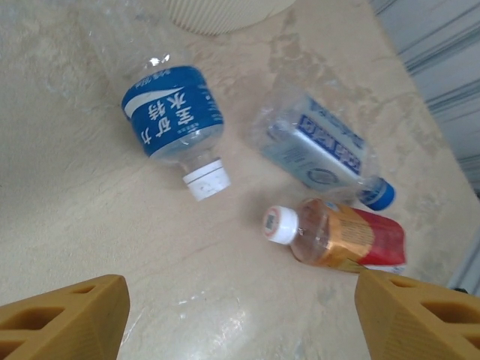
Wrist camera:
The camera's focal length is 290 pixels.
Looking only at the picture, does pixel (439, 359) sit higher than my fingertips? no
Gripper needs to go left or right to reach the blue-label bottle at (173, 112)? left
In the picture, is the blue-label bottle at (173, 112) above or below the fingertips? above
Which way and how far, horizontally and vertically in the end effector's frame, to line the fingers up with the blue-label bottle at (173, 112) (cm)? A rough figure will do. left 4 cm; up 3 cm
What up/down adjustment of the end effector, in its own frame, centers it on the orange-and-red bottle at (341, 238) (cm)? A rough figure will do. down 8 cm
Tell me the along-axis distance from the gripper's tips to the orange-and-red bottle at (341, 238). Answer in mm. approximately 122 mm
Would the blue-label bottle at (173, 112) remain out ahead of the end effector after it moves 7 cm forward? yes
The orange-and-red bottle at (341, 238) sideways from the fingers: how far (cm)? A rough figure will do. right 8 cm
